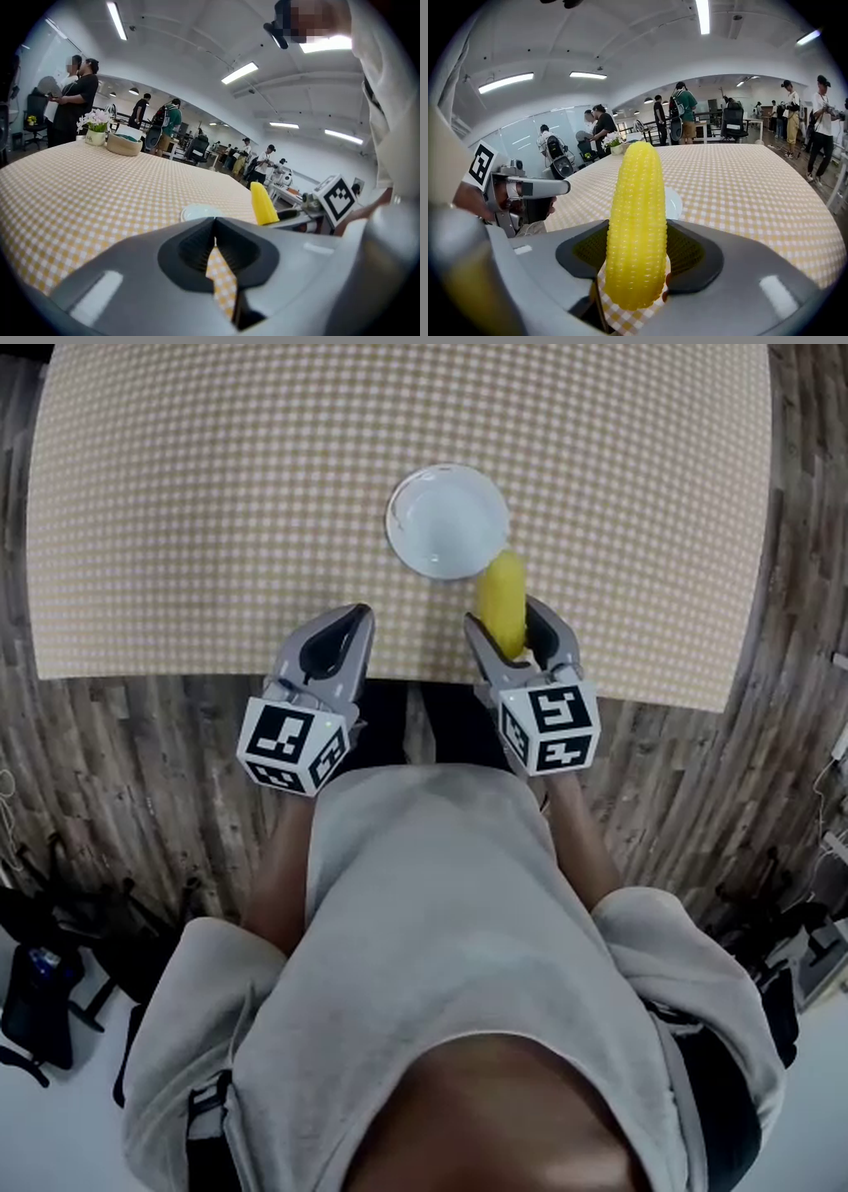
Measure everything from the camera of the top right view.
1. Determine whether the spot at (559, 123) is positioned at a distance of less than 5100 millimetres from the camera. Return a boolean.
True
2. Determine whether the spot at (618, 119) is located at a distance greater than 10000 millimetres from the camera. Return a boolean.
False
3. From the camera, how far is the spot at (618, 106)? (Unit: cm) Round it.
388 centimetres.
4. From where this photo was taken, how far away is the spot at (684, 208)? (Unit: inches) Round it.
8 inches.
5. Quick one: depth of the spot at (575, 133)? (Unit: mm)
2927 millimetres.
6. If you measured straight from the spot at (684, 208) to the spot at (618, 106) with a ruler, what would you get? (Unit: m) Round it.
4.77 metres.
